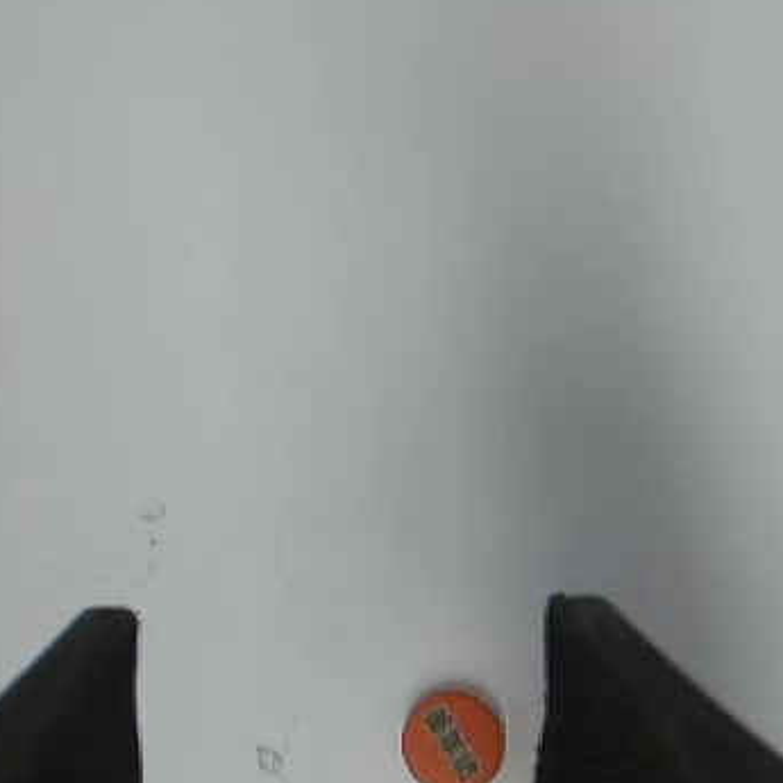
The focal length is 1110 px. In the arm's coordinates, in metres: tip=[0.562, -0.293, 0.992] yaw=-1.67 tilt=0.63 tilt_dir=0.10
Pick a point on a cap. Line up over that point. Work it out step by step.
Cap: at (452, 738)
Where the gripper would land: (431, 674)
Gap right in the image ≈ 0.006 m
Gap up in the image ≈ -0.018 m
Image right, in the arm's axes = (cos(yaw), sin(yaw)) = (cos(-1.67), sin(-1.67)) = (-0.099, -0.995)
Image up, in the arm's axes = (-sin(yaw), cos(yaw)) = (0.995, -0.099)
Move = gap right × image right + gap up × image up = 0.006 × (-0.099, -0.995) + (-0.018) × (0.995, -0.099) = (-0.019, -0.004) m
New position = tip + move = (0.562, -0.293) + (-0.019, -0.004) = (0.543, -0.297) m
Distance to move = √((-0.019)² + (-0.004)²) = 0.019 m
Lined up before moving (within 0.02 m)? 0.019 < 0.02, so yes
